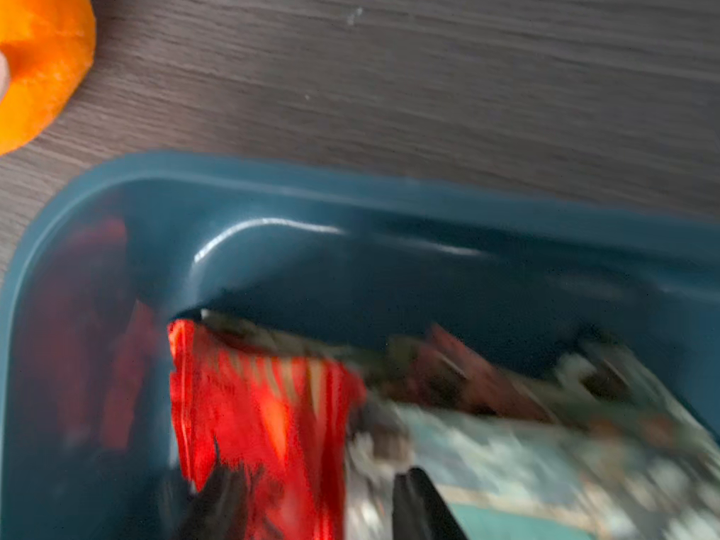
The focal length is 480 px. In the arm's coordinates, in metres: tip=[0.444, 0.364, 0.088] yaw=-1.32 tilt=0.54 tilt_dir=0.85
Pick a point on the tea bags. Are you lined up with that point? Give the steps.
Tea bags: pixel (553, 451)
Going straight down, the gripper lands at: (366, 436)
Offset right in the picture ~ 0.043 m
Offset up in the picture ~ 0.001 m
Picture right, in the arm's axes = (cos(yaw), sin(yaw)) = (cos(-1.32), sin(-1.32)) = (0.248, -0.969)
Picture up, in the arm's axes = (-sin(yaw), cos(yaw)) = (0.969, 0.248)
Move = offset right * picture right + offset up * picture up = 0.043 * (0.248, -0.969) + 0.001 * (0.969, 0.248) = (0.012, -0.041) m
New position = tip + move = (0.444, 0.364) + (0.012, -0.041) = (0.456, 0.323) m
Length of the move = sqrt(0.012**2 + (-0.041)**2) = 0.043 m
Lined up (within 0.02 m)? 0.043 >= 0.02, so no
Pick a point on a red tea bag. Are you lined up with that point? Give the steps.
Red tea bag: pixel (261, 417)
Going straight down, the gripper lands at: (366, 436)
Offset right in the picture ~ -0.029 m
Offset up in the picture ~ -0.001 m
Picture right, in the arm's axes = (cos(yaw), sin(yaw)) = (cos(-1.32), sin(-1.32)) = (0.248, -0.969)
Picture up, in the arm's axes = (-sin(yaw), cos(yaw)) = (0.969, 0.248)
Move = offset right * picture right + offset up * picture up = -0.029 * (0.248, -0.969) + (-0.001) * (0.969, 0.248) = (-0.008, 0.028) m
New position = tip + move = (0.444, 0.364) + (-0.008, 0.028) = (0.436, 0.392) m
Length of the move = sqrt((-0.008)**2 + 0.028**2) = 0.029 m
Lined up (within 0.02 m)? 0.029 >= 0.02, so no
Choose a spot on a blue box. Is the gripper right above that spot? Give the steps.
Blue box: pixel (186, 173)
Going straight down, the gripper lands at: (366, 436)
Offset right in the picture ~ -0.032 m
Offset up in the picture ~ 0.059 m
Picture right, in the arm's axes = (cos(yaw), sin(yaw)) = (cos(-1.32), sin(-1.32)) = (0.248, -0.969)
Picture up, in the arm's axes = (-sin(yaw), cos(yaw)) = (0.969, 0.248)
Move = offset right * picture right + offset up * picture up = -0.032 * (0.248, -0.969) + 0.059 * (0.969, 0.248) = (0.049, 0.046) m
New position = tip + move = (0.444, 0.364) + (0.049, 0.046) = (0.493, 0.410) m
Length of the move = sqrt(0.049**2 + 0.046**2) = 0.067 m
Lined up (within 0.02 m)? 0.067 >= 0.02, so no
